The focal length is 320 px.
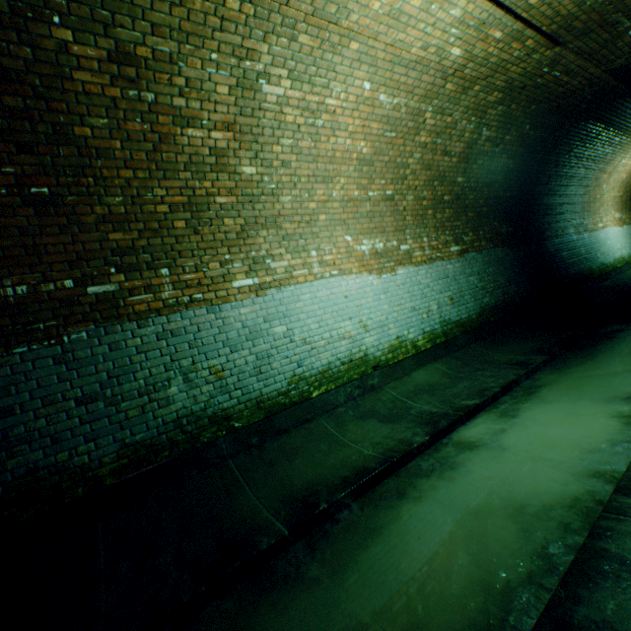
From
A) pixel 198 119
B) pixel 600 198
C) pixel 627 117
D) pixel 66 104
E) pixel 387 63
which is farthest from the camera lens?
pixel 600 198

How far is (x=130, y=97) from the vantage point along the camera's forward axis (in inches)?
125

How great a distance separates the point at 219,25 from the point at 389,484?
4.77 meters

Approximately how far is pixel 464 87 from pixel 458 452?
568 cm

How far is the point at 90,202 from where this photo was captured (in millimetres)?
3350

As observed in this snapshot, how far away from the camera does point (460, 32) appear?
4.04 meters

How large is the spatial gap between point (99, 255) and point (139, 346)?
1073mm

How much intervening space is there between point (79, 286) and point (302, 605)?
347cm

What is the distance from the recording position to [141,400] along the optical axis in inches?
135

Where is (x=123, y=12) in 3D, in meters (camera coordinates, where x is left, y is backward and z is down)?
(1.67, -2.74, -2.64)

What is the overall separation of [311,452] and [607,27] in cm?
743

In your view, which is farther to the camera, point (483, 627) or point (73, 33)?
point (73, 33)

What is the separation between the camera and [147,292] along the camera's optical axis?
3.65 metres

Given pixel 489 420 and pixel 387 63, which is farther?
pixel 387 63

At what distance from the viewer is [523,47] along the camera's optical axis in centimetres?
464

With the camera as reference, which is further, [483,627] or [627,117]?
[627,117]

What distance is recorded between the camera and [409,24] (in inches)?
146

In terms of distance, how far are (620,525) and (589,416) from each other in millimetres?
1863

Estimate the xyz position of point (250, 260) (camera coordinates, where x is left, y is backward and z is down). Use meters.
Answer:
(0.90, -4.38, -0.76)

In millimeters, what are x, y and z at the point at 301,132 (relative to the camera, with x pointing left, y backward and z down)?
(198, -4379, -2538)

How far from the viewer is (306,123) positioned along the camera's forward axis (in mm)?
4344

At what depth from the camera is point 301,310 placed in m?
4.69

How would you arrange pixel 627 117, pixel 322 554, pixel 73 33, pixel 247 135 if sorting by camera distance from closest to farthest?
pixel 322 554 → pixel 73 33 → pixel 247 135 → pixel 627 117
